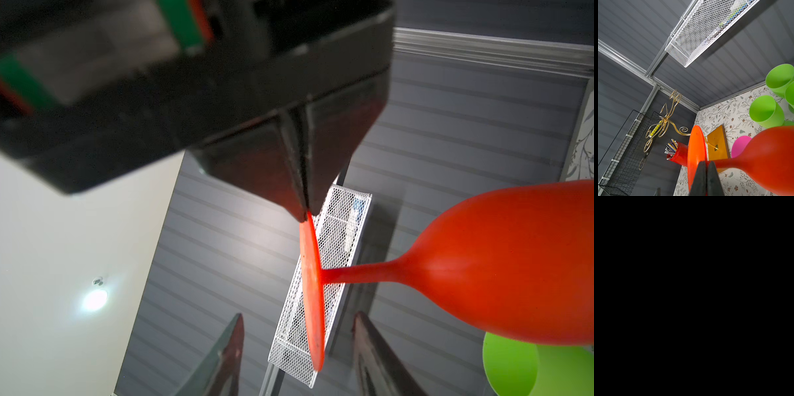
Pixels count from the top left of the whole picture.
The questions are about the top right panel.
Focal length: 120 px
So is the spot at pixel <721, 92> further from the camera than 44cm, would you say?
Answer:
yes
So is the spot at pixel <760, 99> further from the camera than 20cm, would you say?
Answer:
yes
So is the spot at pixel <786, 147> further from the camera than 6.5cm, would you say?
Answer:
yes
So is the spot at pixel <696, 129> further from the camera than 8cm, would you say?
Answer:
yes
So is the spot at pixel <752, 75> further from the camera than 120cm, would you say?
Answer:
no
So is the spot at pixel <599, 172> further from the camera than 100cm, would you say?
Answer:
no
